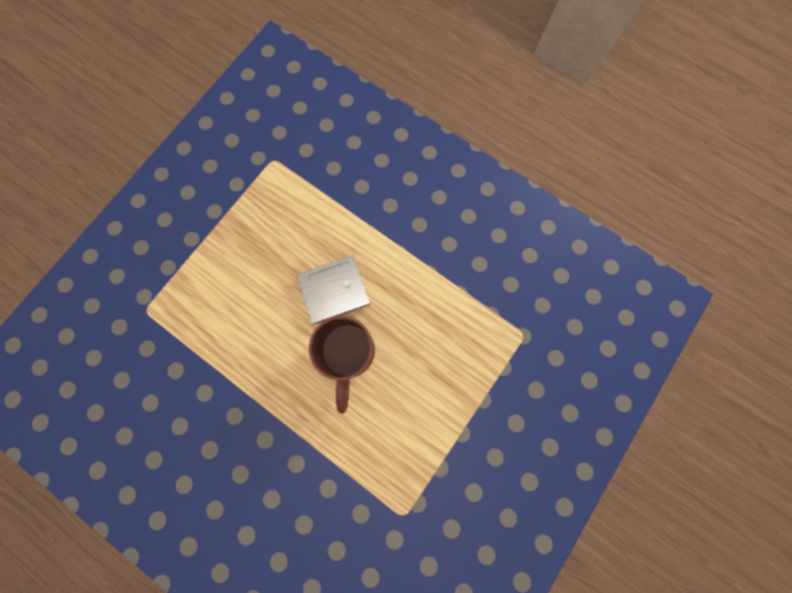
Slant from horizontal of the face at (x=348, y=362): 0 degrees
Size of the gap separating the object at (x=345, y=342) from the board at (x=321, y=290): 11 mm
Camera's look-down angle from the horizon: 81 degrees
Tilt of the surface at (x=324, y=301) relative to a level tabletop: 0 degrees
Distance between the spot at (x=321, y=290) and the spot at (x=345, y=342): 71 mm
